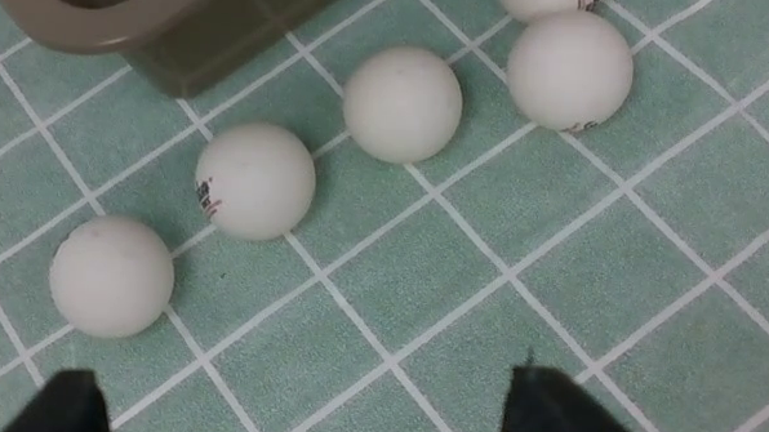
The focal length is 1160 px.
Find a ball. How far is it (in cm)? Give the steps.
Pixel: (114, 267)
Edge pixels: (68, 322), (155, 234)
Span in pixels = √((155 − 68)² + (322 − 234)²) = 124 px
Real span ≈ 3.9 cm
Depth = focal length × real span / span in pixels = 1160 × 3.9 / 124 = 36.5 cm
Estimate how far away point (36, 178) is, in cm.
42.7
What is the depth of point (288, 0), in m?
0.413
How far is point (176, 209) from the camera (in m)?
0.409
